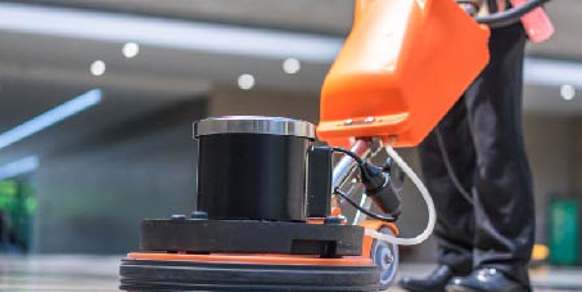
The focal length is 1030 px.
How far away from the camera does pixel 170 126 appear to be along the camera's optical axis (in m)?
12.6

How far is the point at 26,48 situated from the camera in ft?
32.2

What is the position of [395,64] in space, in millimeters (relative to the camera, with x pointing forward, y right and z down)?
(1582, 160, -125)

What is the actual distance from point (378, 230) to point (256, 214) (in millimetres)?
409

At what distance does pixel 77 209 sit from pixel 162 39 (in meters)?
4.49

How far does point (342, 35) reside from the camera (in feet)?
33.0

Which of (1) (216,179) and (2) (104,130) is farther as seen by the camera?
(2) (104,130)

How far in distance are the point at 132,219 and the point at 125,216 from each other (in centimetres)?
10

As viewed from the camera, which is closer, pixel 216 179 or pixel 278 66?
pixel 216 179

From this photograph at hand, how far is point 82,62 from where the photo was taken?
10.5 m

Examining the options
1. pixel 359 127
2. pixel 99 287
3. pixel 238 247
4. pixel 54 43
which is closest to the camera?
pixel 238 247

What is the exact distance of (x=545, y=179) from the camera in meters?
14.4

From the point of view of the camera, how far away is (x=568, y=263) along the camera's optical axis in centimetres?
1408

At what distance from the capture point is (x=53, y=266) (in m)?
5.06

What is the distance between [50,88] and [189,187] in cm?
204

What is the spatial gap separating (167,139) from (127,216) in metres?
1.23

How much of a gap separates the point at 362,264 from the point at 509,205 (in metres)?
0.76

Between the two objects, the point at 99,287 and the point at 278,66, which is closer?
the point at 99,287

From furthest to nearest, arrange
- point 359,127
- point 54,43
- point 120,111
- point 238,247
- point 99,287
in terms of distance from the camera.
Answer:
point 120,111, point 54,43, point 99,287, point 359,127, point 238,247

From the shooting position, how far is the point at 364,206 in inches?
65.4

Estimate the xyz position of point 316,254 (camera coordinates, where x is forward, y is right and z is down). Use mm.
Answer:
(1362, 34, 143)

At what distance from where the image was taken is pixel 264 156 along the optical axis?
1357 millimetres

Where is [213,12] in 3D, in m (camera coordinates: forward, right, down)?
(9.37, -0.70, -1.21)
